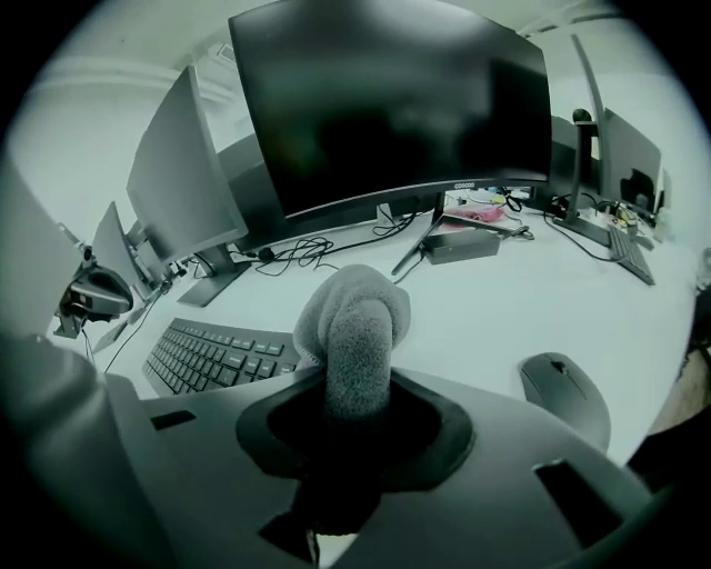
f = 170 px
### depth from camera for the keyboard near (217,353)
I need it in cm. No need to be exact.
It's 16 centimeters away.

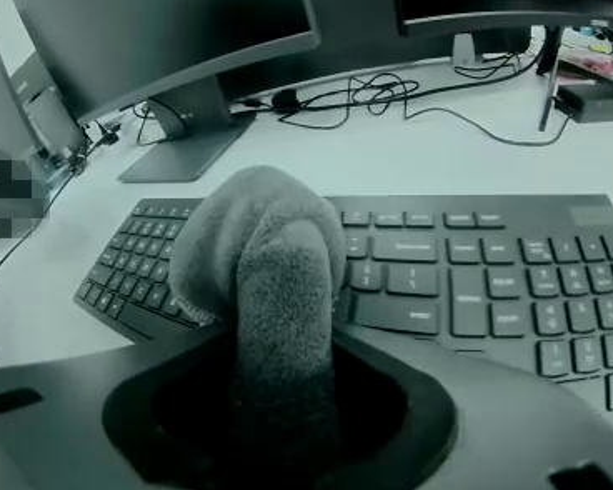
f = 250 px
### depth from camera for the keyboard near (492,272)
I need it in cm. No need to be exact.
It's 12 centimeters away.

